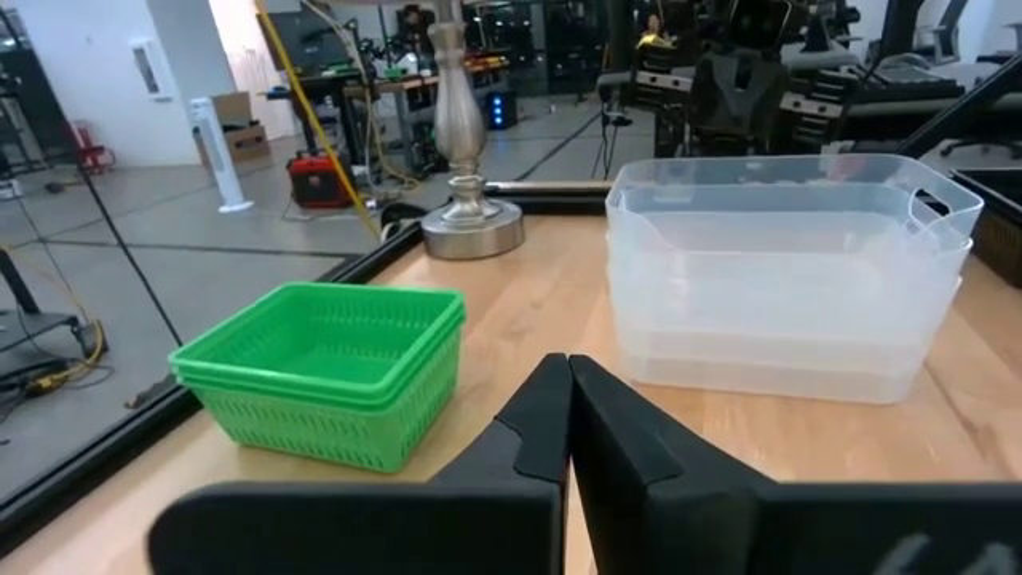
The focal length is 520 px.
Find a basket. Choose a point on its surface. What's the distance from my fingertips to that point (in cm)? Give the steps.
Where the fingertips would meet: at (563, 383), depth: about 11.0 cm
Basket: at (353, 406), depth: about 27.6 cm
Ahead = object depth - fingertip depth = 27.6 - 11.0 = 16.6 cm
Right of the fingertips: about -9.7 cm
Down from the fingertips: about 4.2 cm
Total distance = sqrt(ahead^2 + right^2 + down^2) = sqrt(16.6^2 + (-9.7)^2 + 4.2^2) = 19.7 cm
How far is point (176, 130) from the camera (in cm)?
493.6
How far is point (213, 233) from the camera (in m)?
3.90
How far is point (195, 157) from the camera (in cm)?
502.4
